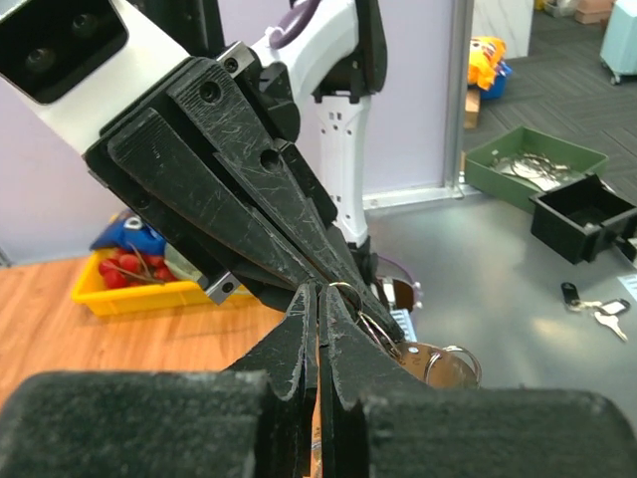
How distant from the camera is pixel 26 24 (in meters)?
0.12

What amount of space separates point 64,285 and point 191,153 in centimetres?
82.9

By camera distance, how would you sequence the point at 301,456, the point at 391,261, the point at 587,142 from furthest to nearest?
the point at 587,142 > the point at 391,261 > the point at 301,456

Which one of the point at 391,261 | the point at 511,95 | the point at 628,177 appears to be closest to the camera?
the point at 391,261

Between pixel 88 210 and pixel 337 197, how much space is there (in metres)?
0.61

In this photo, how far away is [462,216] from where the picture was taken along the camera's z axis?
2.770ft

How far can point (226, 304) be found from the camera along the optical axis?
74.3cm

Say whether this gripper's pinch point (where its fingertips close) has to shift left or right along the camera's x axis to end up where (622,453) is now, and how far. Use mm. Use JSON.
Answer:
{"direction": "right", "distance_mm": 22}

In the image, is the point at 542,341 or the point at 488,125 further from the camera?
the point at 488,125

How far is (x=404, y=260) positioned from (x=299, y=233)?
2.071ft

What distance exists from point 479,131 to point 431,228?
2214 millimetres

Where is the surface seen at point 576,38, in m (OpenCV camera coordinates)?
(2.372, -1.842, 3.910)

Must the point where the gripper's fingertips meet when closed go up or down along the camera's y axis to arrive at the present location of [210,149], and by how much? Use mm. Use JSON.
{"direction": "up", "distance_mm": 52}

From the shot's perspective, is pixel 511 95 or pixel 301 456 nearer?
pixel 301 456

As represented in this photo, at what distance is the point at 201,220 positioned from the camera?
157mm

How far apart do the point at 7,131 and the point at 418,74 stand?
76.5cm

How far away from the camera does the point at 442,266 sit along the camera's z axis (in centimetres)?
74.5

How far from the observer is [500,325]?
632 mm

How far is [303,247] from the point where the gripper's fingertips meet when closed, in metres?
0.02

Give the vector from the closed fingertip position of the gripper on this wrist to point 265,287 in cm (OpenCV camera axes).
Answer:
(-2.5, 0.4, 5.5)

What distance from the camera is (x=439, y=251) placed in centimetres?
77.4

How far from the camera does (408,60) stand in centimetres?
76.3

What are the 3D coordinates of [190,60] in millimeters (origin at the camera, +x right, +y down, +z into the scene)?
(-48, -67, 162)

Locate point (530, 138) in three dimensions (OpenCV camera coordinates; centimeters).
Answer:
(46.9, -22.2, 94.8)

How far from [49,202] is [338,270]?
3.068 ft

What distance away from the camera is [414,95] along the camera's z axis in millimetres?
805

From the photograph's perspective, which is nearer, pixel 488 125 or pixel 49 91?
pixel 49 91
